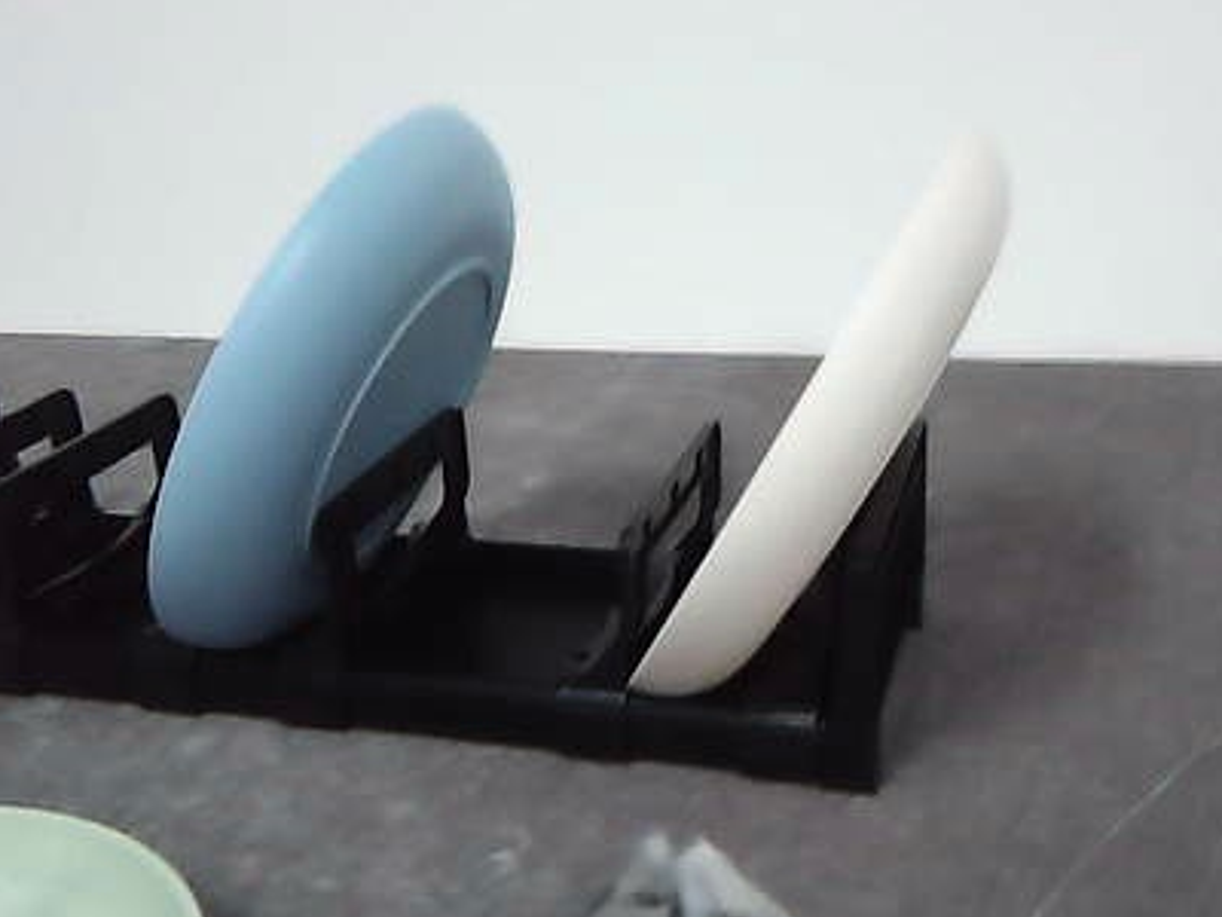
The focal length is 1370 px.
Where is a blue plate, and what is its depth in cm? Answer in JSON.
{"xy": [365, 325], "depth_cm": 38.7}
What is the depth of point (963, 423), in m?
0.675
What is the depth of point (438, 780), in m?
0.434
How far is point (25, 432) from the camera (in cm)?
53.2
